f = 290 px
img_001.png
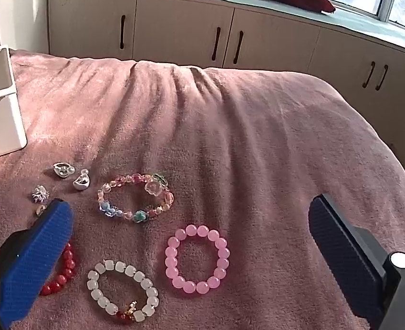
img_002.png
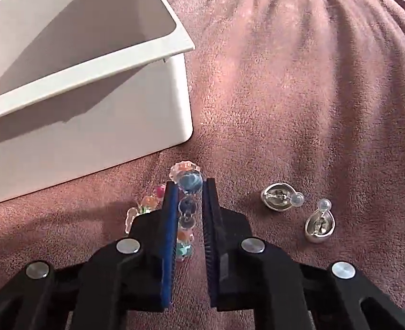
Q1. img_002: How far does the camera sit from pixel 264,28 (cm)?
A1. 27.0

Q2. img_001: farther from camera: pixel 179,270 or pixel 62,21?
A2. pixel 62,21

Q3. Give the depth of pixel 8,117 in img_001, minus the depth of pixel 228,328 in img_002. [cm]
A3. 16.6

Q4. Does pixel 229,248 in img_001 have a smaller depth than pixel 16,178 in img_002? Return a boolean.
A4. false

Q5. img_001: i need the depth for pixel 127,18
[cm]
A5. 93.5

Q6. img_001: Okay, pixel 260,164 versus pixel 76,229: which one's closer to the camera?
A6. pixel 76,229

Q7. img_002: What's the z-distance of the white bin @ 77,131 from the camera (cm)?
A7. 16.6

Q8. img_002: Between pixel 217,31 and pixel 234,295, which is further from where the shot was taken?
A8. pixel 217,31

